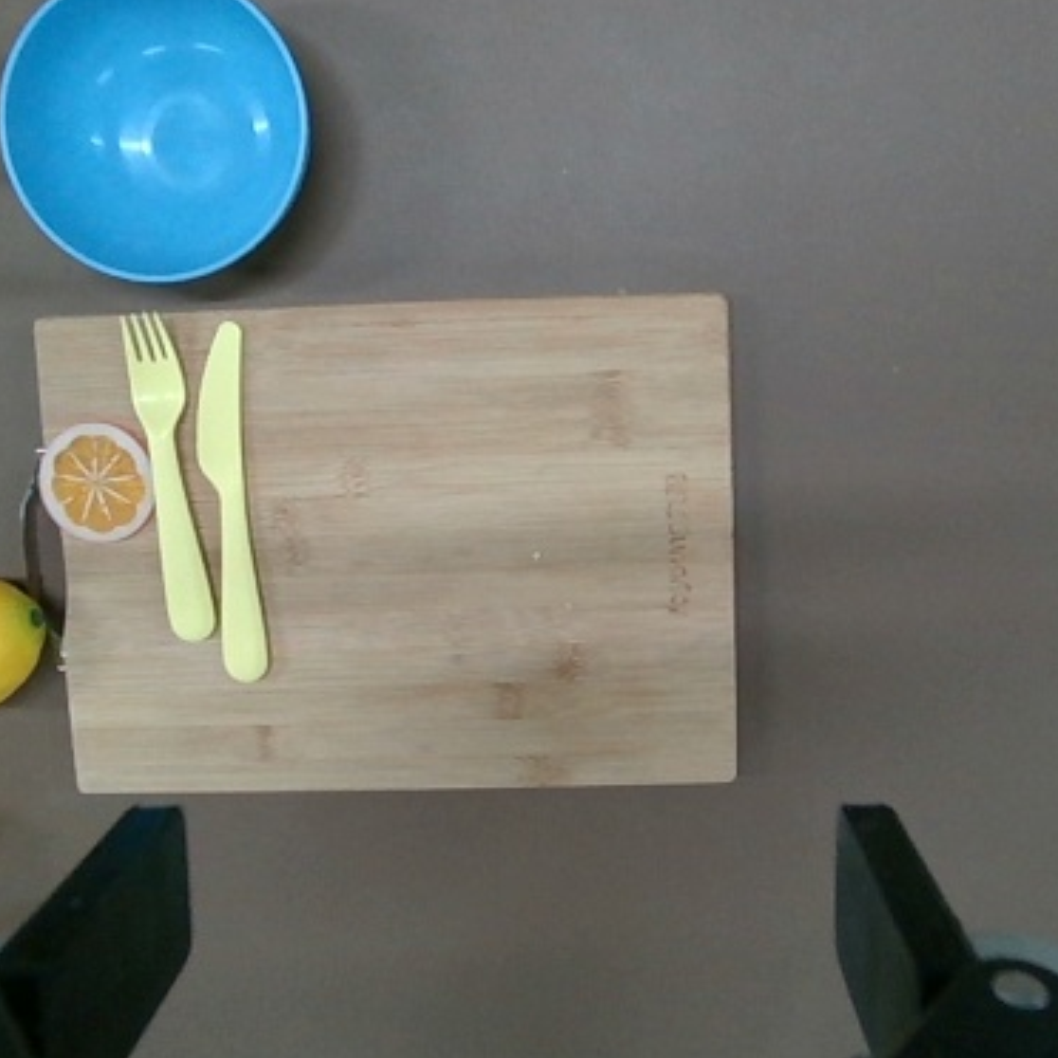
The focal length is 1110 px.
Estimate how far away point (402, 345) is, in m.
0.521
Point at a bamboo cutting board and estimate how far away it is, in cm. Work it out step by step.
Position in the image: (490, 479)
Edge pixels: (67, 551), (732, 538)
Apparent span = √((732 - 67)² + (551 - 538)²) = 665 px
Actual span ≈ 32.4 cm
Depth = focal length · actual span / apparent span = 1110 · 32.4 / 665 = 54.1 cm
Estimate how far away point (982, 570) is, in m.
0.537
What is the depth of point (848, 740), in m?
0.548
